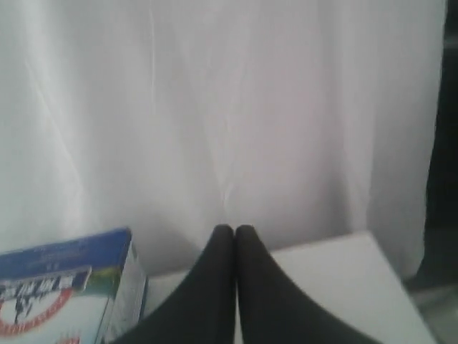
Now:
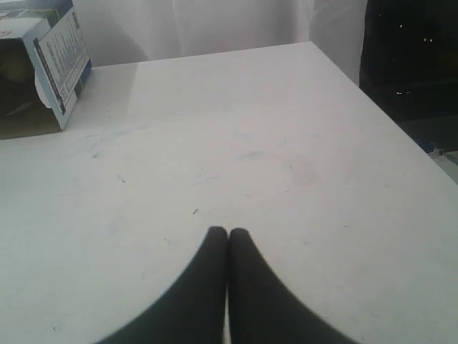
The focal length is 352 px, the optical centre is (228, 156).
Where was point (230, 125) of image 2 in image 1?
out of view
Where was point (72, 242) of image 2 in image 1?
out of view
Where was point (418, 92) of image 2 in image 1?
out of view
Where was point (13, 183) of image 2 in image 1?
out of view
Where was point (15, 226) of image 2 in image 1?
out of view
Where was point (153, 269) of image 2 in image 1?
out of view
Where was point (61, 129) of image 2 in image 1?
out of view
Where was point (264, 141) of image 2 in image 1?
out of view
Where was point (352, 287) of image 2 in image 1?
out of view
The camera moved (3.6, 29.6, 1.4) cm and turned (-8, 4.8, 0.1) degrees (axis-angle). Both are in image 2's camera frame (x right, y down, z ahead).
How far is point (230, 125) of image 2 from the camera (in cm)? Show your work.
Same point in image 1: out of view, so can't triangulate
Depth ≈ 48.2 cm
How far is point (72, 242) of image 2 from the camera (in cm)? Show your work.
Same point in image 1: out of view, so can't triangulate
Depth ≈ 33.9 cm
